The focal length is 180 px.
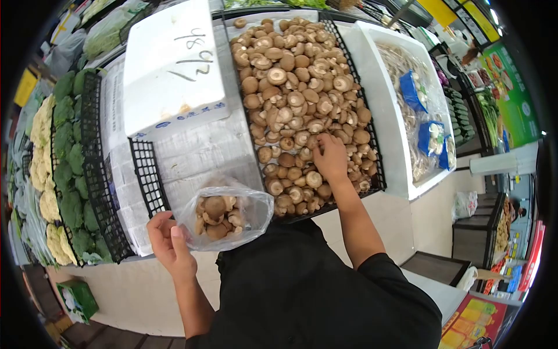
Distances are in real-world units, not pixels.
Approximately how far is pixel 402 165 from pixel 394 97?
205 millimetres

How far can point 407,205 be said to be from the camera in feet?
5.40

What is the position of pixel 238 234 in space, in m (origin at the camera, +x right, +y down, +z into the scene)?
(-0.075, 0.108, 0.337)

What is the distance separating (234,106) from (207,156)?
0.17m

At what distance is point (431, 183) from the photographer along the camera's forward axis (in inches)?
18.53

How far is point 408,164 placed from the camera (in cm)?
42.4

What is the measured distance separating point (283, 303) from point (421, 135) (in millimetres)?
624

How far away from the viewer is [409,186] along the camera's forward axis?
0.43 m

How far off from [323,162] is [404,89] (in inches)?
15.04

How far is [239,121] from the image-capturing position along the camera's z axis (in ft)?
1.72

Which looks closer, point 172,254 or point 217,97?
point 172,254

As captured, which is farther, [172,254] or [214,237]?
[214,237]

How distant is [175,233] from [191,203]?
0.07 m

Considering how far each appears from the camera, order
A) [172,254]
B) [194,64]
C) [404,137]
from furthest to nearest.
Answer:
[404,137], [194,64], [172,254]

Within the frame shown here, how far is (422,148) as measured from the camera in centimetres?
45.3

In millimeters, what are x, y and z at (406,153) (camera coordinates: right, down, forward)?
(382, -78, 421)

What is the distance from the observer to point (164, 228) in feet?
0.77

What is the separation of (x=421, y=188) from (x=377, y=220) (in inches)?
46.51

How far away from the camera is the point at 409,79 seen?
0.40 meters

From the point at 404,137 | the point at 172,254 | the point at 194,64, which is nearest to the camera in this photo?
the point at 172,254

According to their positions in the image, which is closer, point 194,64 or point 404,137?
point 194,64

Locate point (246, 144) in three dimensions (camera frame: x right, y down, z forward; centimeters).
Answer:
(-9.3, -10.8, 53.3)

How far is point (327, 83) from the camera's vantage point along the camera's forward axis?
1.525 feet
